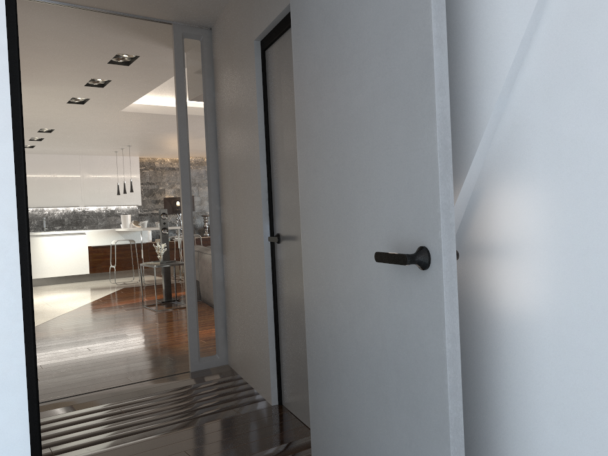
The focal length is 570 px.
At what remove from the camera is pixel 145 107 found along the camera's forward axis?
7570 millimetres

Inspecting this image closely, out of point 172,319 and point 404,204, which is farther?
point 172,319

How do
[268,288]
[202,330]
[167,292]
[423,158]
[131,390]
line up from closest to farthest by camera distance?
1. [423,158]
2. [268,288]
3. [131,390]
4. [202,330]
5. [167,292]

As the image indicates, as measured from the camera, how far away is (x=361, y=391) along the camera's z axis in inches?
69.3

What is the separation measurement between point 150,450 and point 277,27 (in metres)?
2.20

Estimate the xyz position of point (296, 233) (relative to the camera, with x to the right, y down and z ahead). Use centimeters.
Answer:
(-3, 3, 293)

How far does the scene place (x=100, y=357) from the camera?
16.1 ft

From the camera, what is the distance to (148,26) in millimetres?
4232

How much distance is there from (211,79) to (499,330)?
341cm

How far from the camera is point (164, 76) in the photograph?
18.7ft

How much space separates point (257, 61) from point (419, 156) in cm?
213

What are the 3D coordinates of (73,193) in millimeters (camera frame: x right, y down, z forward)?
(-4510, -677, 11840)

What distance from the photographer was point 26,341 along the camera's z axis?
67.0 inches

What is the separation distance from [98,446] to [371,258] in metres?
2.00

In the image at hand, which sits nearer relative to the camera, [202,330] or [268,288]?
[268,288]

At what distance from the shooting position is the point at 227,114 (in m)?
3.96

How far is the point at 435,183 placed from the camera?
1320mm

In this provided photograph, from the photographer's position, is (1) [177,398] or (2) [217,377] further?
(2) [217,377]

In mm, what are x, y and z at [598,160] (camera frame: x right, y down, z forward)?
(590, -136, 1074)

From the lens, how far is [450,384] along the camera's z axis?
1316mm

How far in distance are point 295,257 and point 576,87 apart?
1999 mm

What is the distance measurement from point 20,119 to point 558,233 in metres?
1.47

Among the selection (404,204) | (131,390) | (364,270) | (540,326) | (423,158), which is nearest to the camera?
(540,326)
